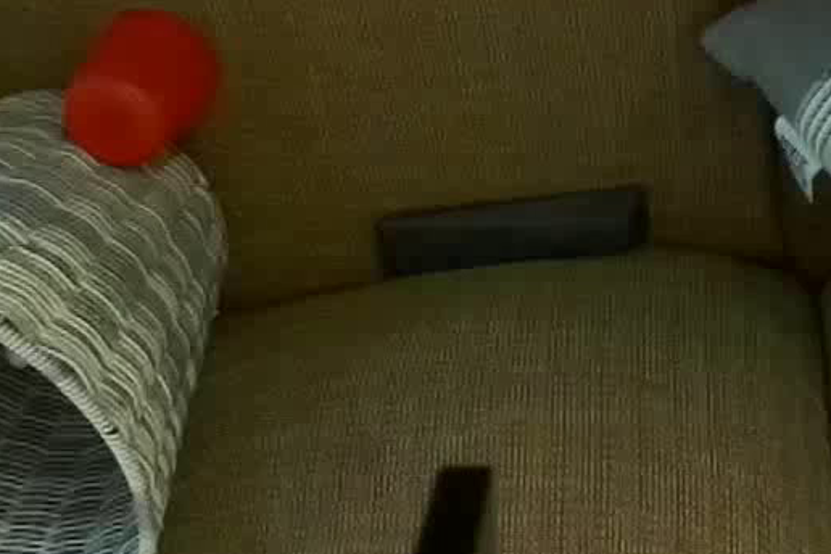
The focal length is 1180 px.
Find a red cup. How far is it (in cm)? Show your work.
Pixel: (144, 84)
Edge pixels: (97, 157), (186, 23)
Size in pixels = sqrt((186 - 97)^2 + (157 - 23)^2) = 161 px
Actual size: about 10.0 cm
Depth = focal length * actual size / size in pixels = 1180 * 10.0 / 161 = 73.3 cm
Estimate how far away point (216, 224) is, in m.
0.788
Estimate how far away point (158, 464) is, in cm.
61.5
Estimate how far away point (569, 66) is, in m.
0.741
